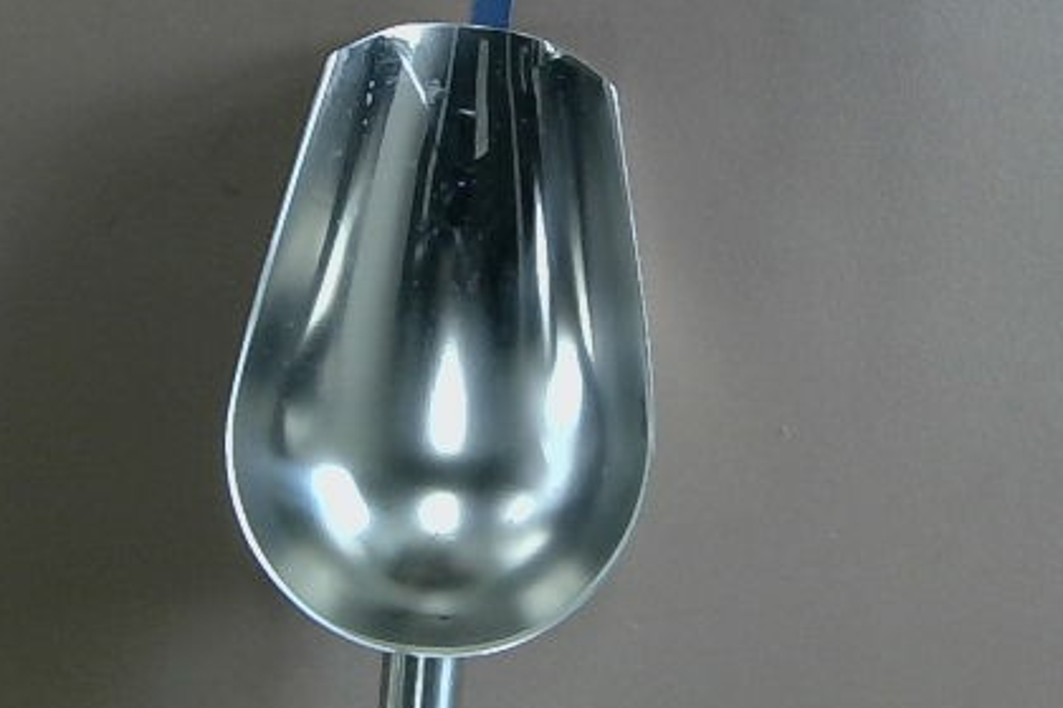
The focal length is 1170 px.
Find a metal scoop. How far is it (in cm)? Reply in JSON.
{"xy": [439, 415], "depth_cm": 27.4}
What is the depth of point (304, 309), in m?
0.277
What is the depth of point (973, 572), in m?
0.309
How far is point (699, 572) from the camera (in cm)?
31.0
